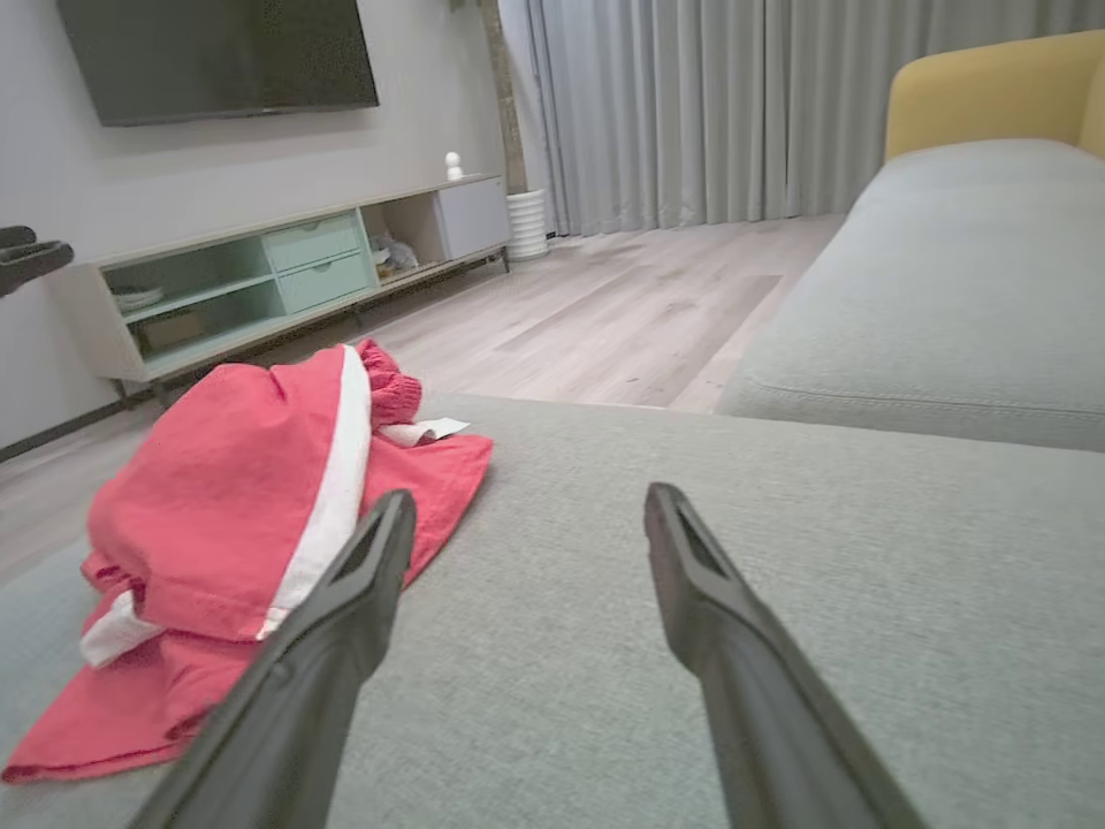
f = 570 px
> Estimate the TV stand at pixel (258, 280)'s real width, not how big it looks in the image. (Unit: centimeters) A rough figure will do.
Maybe 37 cm.
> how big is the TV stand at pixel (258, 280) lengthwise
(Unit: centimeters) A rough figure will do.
Looks like 195 cm.
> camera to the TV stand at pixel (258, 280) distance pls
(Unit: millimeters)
About 1975 mm.
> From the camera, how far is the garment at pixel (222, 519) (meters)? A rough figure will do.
The camera is 0.27 m from the garment at pixel (222, 519).
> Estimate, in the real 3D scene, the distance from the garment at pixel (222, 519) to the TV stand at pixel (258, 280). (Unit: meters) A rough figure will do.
Estimated: 1.98 m.
